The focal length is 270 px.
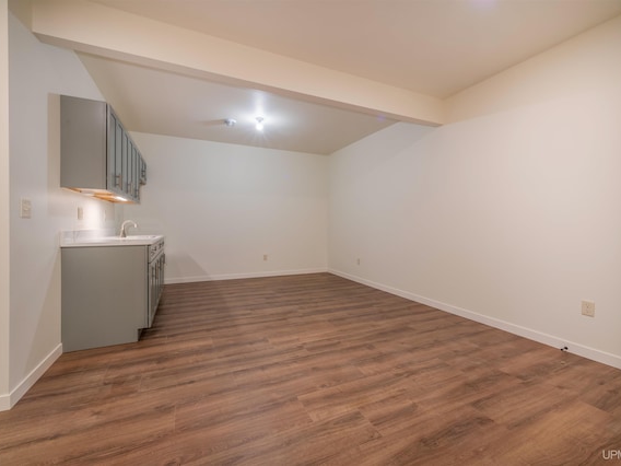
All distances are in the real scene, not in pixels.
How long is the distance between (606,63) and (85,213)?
4.94m

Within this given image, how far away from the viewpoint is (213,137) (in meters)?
5.03

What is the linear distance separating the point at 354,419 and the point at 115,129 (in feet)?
10.7

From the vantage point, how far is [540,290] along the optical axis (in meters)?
2.57

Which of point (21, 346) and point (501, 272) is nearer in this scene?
point (21, 346)

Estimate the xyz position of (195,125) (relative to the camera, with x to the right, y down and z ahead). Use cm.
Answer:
(-184, -172, 442)

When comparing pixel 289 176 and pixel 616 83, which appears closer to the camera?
pixel 616 83

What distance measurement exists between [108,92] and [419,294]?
187 inches

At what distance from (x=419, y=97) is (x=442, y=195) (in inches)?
49.3

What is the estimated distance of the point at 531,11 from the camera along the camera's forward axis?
2.00 m

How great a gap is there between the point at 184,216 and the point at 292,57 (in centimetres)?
362

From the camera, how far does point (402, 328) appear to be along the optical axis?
2.91 m

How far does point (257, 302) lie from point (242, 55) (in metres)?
2.95

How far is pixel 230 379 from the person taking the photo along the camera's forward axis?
1976 millimetres

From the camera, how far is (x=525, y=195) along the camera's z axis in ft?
8.75

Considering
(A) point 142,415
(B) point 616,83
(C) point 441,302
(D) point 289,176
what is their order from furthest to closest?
(D) point 289,176 → (C) point 441,302 → (B) point 616,83 → (A) point 142,415

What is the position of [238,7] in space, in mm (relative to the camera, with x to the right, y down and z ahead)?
(-528, -1680, 2045)

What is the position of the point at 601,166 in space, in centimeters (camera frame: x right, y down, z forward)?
(234, -53, 214)

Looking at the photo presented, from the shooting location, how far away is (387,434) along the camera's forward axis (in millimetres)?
1428

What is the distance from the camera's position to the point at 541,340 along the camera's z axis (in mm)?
2544

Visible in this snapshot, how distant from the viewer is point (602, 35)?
83.4 inches

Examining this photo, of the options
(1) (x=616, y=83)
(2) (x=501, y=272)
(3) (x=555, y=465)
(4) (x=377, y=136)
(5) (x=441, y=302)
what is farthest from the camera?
(4) (x=377, y=136)

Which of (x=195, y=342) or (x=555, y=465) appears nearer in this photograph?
(x=555, y=465)
